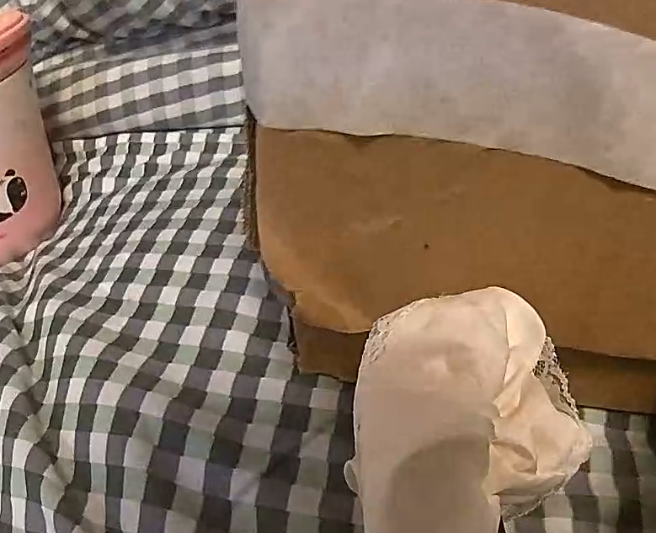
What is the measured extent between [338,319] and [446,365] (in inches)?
1.78

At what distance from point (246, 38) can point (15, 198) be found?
232mm

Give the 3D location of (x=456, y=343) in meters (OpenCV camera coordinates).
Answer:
(0.024, 0.014, 0.092)

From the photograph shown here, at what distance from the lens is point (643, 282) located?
10.4cm

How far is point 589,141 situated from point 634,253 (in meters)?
0.030

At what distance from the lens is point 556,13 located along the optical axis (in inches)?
3.05

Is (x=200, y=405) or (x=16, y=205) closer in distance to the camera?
(x=200, y=405)

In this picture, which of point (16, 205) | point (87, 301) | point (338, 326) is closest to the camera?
point (338, 326)

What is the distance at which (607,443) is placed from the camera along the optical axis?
0.476ft

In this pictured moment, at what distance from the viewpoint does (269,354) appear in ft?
0.607

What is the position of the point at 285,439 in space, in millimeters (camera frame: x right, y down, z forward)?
(-14, 53, 155)

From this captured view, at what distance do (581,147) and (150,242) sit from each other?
0.685 ft

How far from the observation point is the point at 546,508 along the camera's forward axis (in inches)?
5.07

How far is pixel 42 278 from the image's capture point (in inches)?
9.33

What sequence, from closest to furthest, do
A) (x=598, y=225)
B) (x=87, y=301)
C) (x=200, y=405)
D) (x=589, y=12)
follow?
1. (x=589, y=12)
2. (x=598, y=225)
3. (x=200, y=405)
4. (x=87, y=301)

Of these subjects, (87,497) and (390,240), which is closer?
(390,240)

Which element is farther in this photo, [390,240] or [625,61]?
[390,240]

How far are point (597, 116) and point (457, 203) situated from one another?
34mm

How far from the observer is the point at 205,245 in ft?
0.788

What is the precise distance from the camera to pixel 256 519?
13.4cm

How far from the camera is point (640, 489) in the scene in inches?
5.18

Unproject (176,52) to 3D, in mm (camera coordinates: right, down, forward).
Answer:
(-101, -141, 307)

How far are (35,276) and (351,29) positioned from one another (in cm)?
22.2
